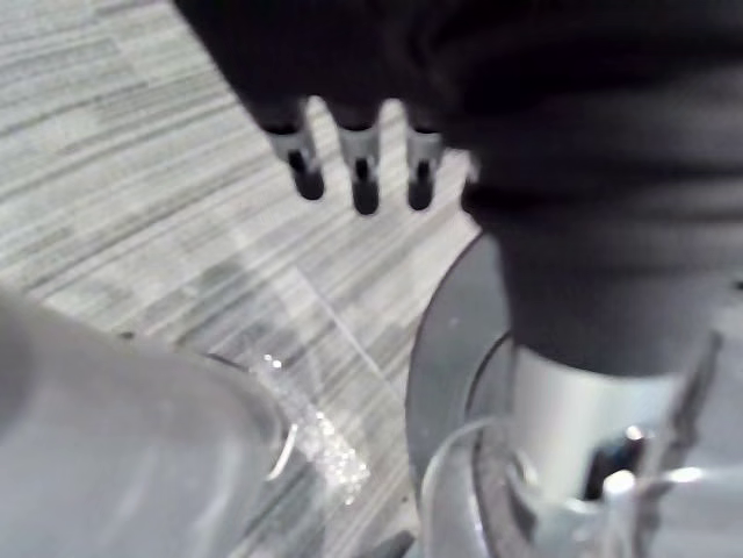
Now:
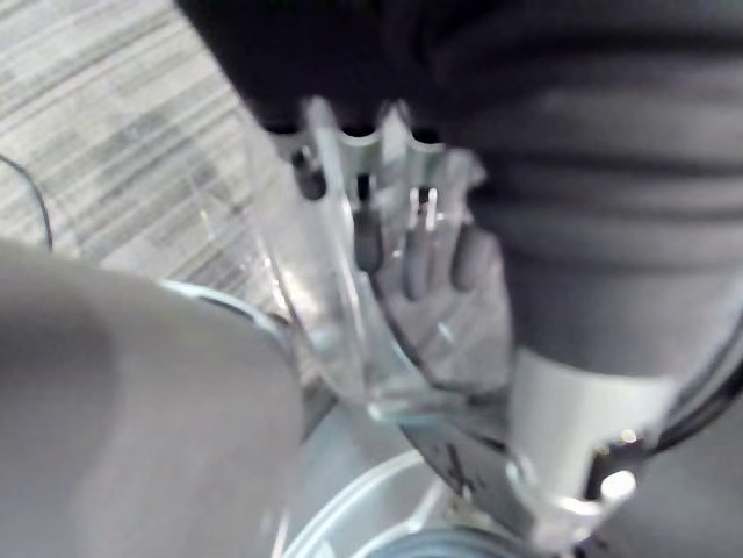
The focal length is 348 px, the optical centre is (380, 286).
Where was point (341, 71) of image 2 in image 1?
on the gripper
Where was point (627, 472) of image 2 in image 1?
on the gripper
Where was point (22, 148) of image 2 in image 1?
[71, 311]
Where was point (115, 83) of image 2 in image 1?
[180, 238]
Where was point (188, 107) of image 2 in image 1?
[250, 260]
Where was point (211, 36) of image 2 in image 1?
on the gripper
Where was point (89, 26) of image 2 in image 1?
[161, 181]
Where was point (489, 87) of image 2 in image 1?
on the gripper
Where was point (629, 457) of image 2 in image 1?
on the gripper
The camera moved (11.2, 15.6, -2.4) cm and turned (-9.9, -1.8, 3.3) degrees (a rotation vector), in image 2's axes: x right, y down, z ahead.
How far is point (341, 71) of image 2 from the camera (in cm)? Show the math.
In image 1: it moves with the camera, so can't triangulate
Estimated depth ~ 6.9 cm
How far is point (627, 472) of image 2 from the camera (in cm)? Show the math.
In image 1: it moves with the camera, so can't triangulate
Estimated depth ~ 6.8 cm
